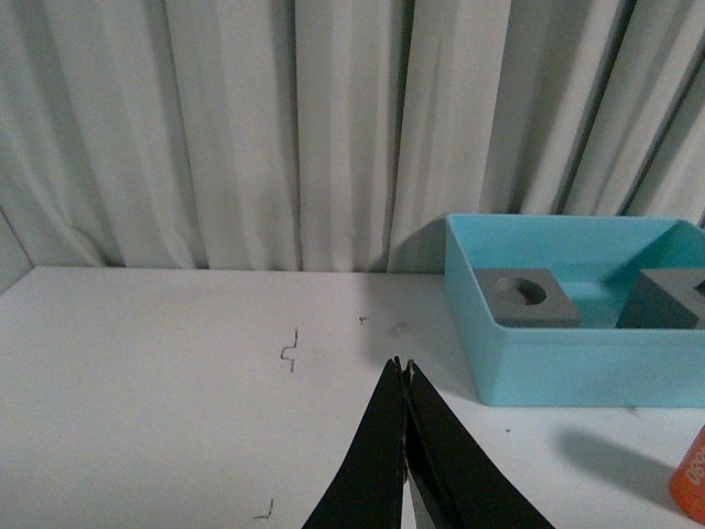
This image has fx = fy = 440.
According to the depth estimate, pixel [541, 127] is 0.52 meters from the camera.
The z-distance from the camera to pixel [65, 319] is 0.53 meters.
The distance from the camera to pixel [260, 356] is 0.49 meters.
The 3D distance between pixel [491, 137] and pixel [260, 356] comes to 0.37 meters.
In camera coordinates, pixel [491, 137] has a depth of 0.53 meters.
